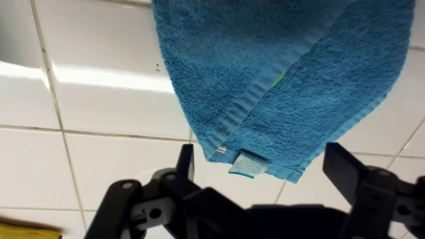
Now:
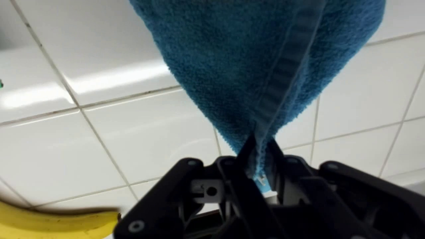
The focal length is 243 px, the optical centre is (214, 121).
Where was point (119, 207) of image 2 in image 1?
[64, 229]
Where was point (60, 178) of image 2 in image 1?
[13, 187]
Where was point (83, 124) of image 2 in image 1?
[59, 146]
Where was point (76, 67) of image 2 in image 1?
[74, 96]
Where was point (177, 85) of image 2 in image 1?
[166, 136]
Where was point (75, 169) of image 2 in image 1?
[33, 183]
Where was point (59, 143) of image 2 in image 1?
[26, 156]
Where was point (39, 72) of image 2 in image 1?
[35, 90]
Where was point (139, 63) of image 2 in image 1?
[137, 110]
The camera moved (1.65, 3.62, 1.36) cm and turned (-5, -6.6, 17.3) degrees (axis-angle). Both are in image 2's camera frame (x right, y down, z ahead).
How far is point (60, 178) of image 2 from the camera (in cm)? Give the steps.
Same point in image 1: (13, 187)
Lens distortion: small
Corrected for the turn = (13, 187) rotated by (5, 6.6, -17.3) degrees = (82, 208)
Parallax in y = 208 - 178 = 30 px
Pixels from centre = 208 - 121 = 87 px
Depth = (focal length × move down - pixels from centre × move ahead) / parallax = (243 × 3.62 - 87 × 1.36) / 30 = (879.66 - 118.32) / 30 = 761.34 / 30 = 25.4 cm
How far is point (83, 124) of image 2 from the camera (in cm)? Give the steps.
Same point in image 1: (59, 146)
Lens distortion: small
Corrected for the turn = (59, 146) rotated by (5, 6.6, -17.3) degrees = (107, 162)
Parallax in y = 162 - 124 = 38 px
Pixels from centre = 162 - 121 = 41 px
Depth = (focal length × move down - pixels from centre × move ahead) / parallax = (243 × 3.62 - 41 × 1.36) / 38 = (879.66 - 55.76) / 38 = 823.9 / 38 = 21.7 cm
